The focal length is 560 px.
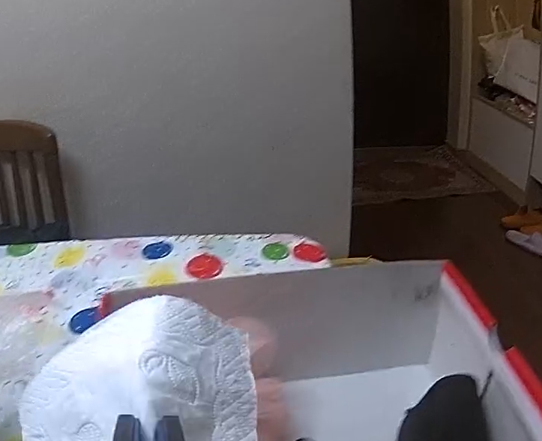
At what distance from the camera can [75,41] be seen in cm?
120.9

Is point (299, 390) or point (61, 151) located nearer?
point (299, 390)

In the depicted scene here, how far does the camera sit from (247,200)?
1461mm

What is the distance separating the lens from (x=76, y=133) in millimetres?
1301

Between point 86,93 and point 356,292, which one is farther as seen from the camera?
point 86,93

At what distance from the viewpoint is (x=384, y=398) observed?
1.473 feet

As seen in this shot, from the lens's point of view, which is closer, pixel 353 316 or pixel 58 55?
pixel 353 316

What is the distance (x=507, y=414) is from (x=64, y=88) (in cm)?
120.5

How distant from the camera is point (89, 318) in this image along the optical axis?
54.9cm

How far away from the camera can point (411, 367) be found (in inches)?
18.96

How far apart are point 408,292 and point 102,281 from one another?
0.349 meters

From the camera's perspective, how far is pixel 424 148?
3218 millimetres

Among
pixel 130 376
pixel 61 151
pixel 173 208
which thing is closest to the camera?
pixel 130 376

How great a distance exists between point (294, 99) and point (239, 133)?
0.163 meters

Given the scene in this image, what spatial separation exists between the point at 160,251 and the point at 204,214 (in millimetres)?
788

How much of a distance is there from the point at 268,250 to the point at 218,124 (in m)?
0.749

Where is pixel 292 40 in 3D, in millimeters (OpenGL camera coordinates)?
(66, 436, -1309)

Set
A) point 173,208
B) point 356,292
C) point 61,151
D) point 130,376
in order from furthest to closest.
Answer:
point 173,208, point 61,151, point 356,292, point 130,376

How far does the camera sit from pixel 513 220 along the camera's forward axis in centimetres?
237.6

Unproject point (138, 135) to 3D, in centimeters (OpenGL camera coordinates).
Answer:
(-31.8, 21.3, -133.7)

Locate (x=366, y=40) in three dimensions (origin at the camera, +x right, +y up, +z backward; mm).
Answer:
(546, 969, -2898)

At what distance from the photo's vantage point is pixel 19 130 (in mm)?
1187

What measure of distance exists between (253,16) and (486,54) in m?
2.021
